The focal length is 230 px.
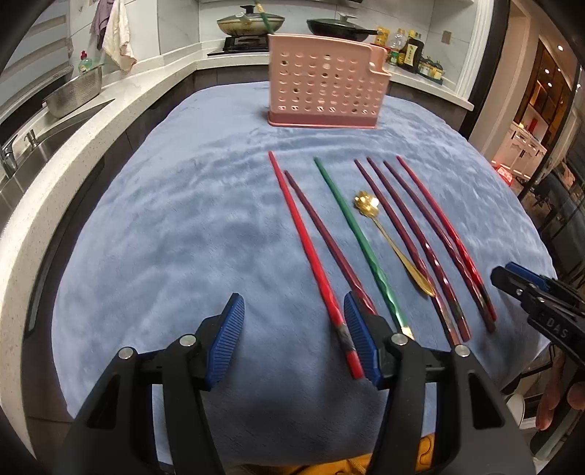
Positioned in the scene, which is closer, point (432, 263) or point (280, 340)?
point (280, 340)

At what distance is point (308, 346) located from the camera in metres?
0.134

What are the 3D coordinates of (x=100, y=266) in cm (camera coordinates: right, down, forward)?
(-17.5, 2.6, 14.8)

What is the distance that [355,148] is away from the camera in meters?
0.275

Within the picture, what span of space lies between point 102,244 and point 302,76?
1.028ft

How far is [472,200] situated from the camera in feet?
0.781

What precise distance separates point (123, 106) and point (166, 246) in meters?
0.367

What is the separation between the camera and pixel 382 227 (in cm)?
19.8

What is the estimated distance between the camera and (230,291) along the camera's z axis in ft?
0.500

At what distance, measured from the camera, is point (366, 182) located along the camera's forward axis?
0.779 ft

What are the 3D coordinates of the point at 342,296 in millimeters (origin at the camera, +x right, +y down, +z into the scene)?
(36, 43, 156)

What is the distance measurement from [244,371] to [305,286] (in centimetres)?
7.3

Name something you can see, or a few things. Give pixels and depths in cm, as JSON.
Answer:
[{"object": "pink holder", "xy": [325, 84], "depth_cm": 26.3}, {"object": "blue cloth", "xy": [183, 205], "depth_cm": 19.4}, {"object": "gold spoon", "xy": [416, 276], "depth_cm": 16.4}]

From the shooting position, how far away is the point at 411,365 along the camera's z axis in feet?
0.194

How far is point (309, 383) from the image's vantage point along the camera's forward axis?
119 millimetres

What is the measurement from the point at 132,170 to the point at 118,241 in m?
0.130

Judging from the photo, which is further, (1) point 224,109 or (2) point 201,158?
(1) point 224,109

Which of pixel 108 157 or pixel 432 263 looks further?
pixel 108 157
